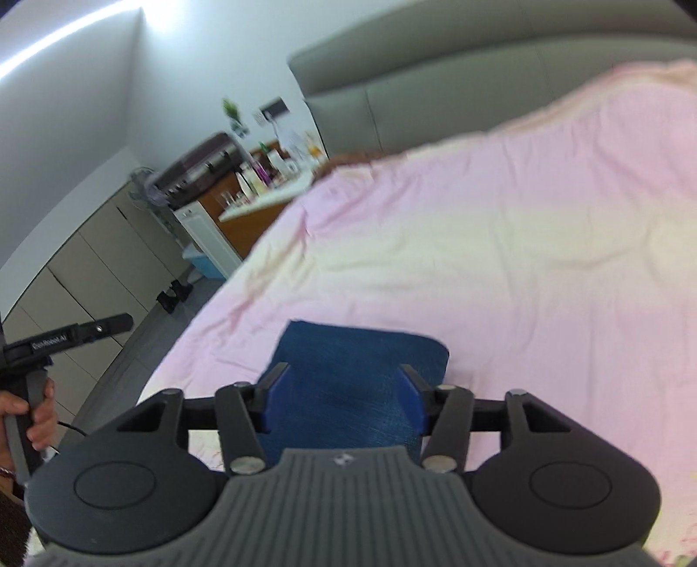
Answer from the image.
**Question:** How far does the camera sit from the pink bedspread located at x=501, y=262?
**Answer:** 46.5 centimeters.

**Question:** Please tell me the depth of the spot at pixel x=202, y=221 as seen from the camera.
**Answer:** Around 167.1 centimeters.

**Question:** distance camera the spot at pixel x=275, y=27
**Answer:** Roughly 104.2 centimeters.

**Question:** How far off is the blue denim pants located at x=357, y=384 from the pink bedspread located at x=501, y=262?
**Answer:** Close to 29.0 centimeters.

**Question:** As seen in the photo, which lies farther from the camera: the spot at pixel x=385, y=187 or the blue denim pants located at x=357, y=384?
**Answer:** The more distant is the spot at pixel x=385, y=187.

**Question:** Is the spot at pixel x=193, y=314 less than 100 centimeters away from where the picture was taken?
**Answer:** No

